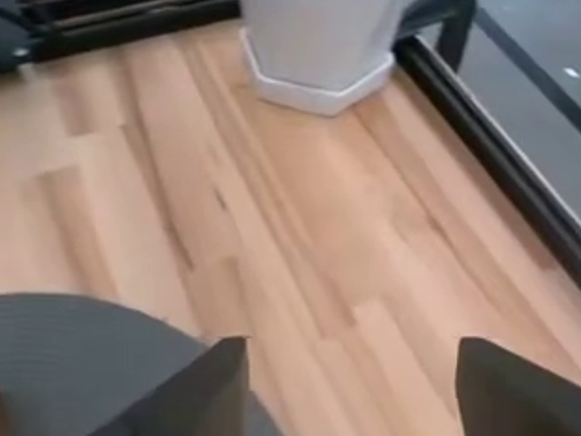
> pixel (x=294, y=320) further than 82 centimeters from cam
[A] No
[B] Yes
[A] No
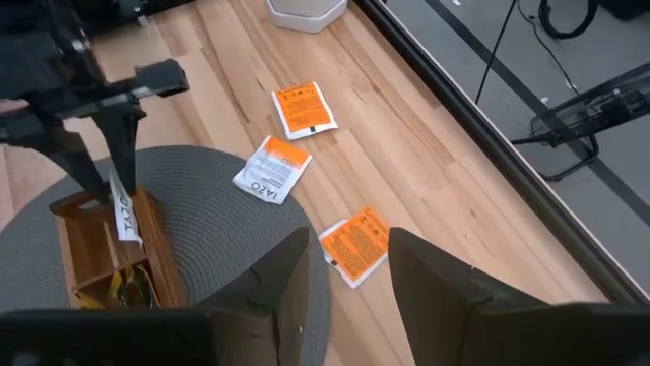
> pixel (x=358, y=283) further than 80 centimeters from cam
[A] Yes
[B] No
[B] No
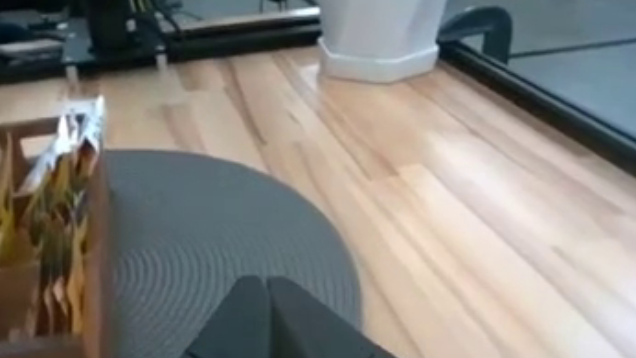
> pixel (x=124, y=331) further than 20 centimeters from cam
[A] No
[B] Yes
[B] Yes
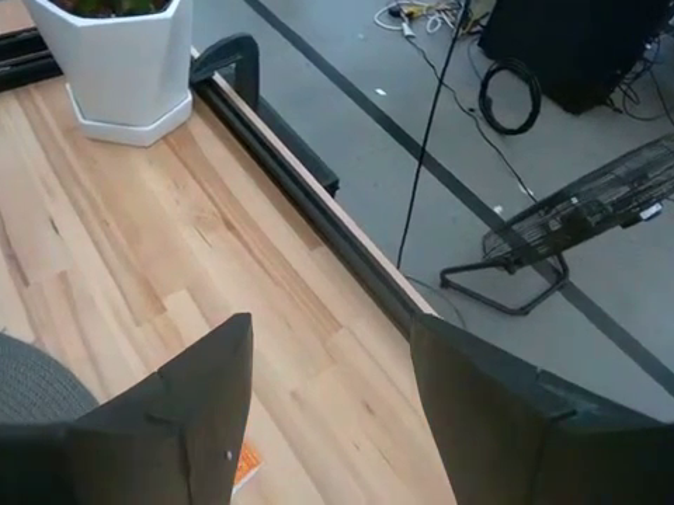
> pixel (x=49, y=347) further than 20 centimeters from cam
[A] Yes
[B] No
[A] Yes
